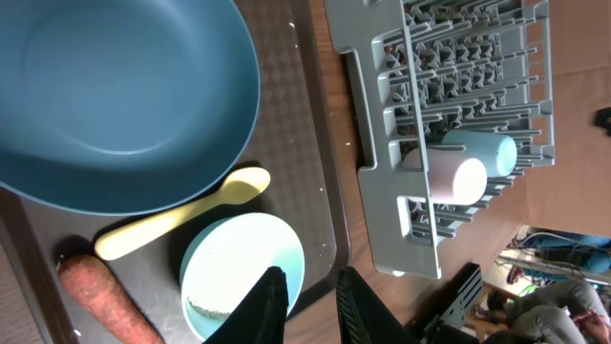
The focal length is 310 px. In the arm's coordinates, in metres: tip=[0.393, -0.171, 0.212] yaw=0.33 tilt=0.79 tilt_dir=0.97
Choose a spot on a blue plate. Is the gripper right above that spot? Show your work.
Blue plate: pixel (130, 85)
Going straight down, the gripper lands at: (162, 213)
Gap right in the picture ≈ -0.014 m
Gap up in the picture ≈ 0.099 m
Picture right, in the arm's axes = (cos(yaw), sin(yaw)) = (cos(0.33), sin(0.33)) = (0.946, 0.324)
Picture up, in the arm's axes = (-sin(yaw), cos(yaw)) = (-0.324, 0.946)
Move = gap right × picture right + gap up × picture up = -0.014 × (0.946, 0.324) + 0.099 × (-0.324, 0.946) = (-0.045, 0.089) m
New position = tip + move = (0.393, -0.171) + (-0.045, 0.089) = (0.348, -0.082) m
Length of the move = √((-0.045)² + 0.089²) = 0.100 m
Lined up (within 0.02 m)? 0.100 ≥ 0.02, so no
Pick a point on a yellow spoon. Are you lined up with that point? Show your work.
Yellow spoon: pixel (246, 181)
Going straight down, the gripper lands at: (162, 213)
Gap right in the picture ≈ 0.087 m
Gap up in the picture ≈ 0.020 m
Picture right, in the arm's axes = (cos(yaw), sin(yaw)) = (cos(0.33), sin(0.33)) = (0.946, 0.324)
Picture up, in the arm's axes = (-sin(yaw), cos(yaw)) = (-0.324, 0.946)
Move = gap right × picture right + gap up × picture up = 0.087 × (0.946, 0.324) + 0.020 × (-0.324, 0.946) = (0.076, 0.047) m
New position = tip + move = (0.393, -0.171) + (0.076, 0.047) = (0.469, -0.124) m
Length of the move = √(0.076² + 0.047²) = 0.089 m
Lined up (within 0.02 m)? 0.089 ≥ 0.02, so no
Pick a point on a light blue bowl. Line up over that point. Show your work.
Light blue bowl: pixel (249, 243)
Going straight down, the gripper lands at: (162, 213)
Gap right in the picture ≈ 0.092 m
Gap up in the picture ≈ -0.043 m
Picture right, in the arm's axes = (cos(yaw), sin(yaw)) = (cos(0.33), sin(0.33)) = (0.946, 0.324)
Picture up, in the arm's axes = (-sin(yaw), cos(yaw)) = (-0.324, 0.946)
Move = gap right × picture right + gap up × picture up = 0.092 × (0.946, 0.324) + (-0.043) × (-0.324, 0.946) = (0.101, -0.011) m
New position = tip + move = (0.393, -0.171) + (0.101, -0.011) = (0.494, -0.182) m
Length of the move = √(0.101² + (-0.011)²) = 0.102 m
Lined up before moving (within 0.02 m)? 0.102 ≥ 0.02, so no
